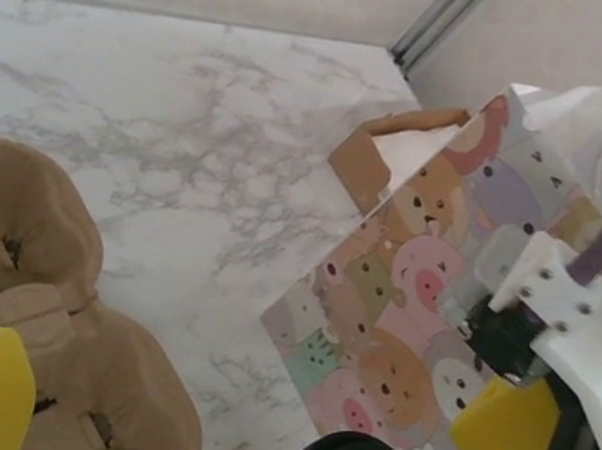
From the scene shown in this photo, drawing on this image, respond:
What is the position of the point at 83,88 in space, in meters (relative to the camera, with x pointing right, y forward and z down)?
(-0.170, 0.538, -0.108)

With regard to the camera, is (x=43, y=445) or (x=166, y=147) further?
(x=166, y=147)

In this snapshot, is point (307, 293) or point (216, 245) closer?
point (307, 293)

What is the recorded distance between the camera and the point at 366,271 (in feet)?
1.40

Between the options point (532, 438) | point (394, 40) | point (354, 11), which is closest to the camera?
point (532, 438)

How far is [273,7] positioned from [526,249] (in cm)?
58.5

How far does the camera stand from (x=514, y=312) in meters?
0.20

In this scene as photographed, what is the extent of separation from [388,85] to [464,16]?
15.0cm

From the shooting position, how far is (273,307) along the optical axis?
50.2cm

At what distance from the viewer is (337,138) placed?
68.9 cm

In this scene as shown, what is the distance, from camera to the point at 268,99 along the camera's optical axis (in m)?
0.66

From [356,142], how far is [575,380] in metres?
0.45

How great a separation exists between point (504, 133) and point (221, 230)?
0.27 metres

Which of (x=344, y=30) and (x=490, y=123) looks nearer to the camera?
(x=490, y=123)

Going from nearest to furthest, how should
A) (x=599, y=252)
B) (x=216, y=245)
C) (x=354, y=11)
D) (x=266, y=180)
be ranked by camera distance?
1. (x=599, y=252)
2. (x=216, y=245)
3. (x=266, y=180)
4. (x=354, y=11)

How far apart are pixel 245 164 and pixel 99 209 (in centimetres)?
14.9

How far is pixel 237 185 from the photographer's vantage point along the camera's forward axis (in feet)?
1.89

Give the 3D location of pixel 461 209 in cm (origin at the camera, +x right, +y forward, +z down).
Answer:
(8.8, 36.4, -0.9)

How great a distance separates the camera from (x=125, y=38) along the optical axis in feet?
1.95

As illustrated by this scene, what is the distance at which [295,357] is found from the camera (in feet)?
1.62

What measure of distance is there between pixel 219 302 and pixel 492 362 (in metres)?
0.32

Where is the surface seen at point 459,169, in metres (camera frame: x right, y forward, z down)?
(0.086, 0.361, -0.030)

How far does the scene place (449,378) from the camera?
388 mm
